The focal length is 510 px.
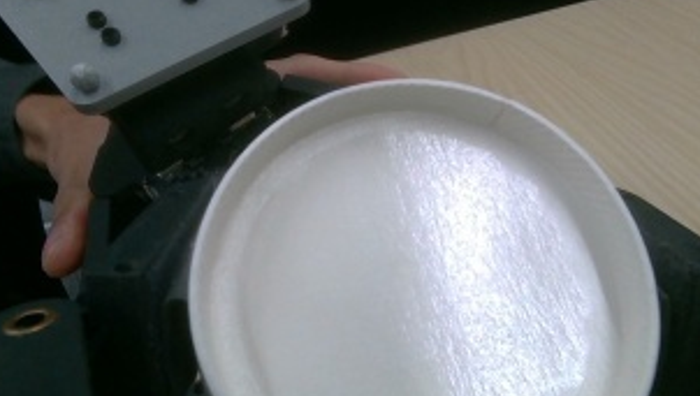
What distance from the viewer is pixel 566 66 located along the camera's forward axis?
1.331ft

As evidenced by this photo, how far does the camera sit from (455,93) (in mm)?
85

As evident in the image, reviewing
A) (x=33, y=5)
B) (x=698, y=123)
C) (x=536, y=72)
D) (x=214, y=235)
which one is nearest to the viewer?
(x=214, y=235)

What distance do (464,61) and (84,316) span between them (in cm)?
41.1

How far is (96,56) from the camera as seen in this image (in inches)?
4.66

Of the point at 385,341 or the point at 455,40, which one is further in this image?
the point at 455,40

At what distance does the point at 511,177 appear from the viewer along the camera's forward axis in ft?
0.283

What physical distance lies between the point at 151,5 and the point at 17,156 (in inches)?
6.00

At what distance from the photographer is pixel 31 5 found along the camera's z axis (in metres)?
0.118

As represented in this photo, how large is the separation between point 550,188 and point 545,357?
0.090ft

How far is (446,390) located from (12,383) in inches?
2.10

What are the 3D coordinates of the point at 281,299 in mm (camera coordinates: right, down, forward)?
(-10, 15, 75)

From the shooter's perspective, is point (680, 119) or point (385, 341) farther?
point (680, 119)

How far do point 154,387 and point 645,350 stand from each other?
6.7 centimetres

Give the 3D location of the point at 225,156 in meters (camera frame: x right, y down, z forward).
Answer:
(-0.039, -0.013, 0.159)

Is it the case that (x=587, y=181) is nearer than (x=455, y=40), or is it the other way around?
(x=587, y=181)

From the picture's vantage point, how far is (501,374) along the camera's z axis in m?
0.074

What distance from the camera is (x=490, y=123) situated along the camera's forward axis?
0.087 meters

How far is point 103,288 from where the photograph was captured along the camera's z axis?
0.213 feet

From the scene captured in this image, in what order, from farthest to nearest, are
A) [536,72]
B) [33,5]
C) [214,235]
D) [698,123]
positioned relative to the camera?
1. [536,72]
2. [698,123]
3. [33,5]
4. [214,235]

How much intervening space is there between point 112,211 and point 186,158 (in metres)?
0.027

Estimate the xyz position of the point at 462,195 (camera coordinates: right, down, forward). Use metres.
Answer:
(0.019, 0.000, 0.084)

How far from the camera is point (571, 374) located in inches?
2.89
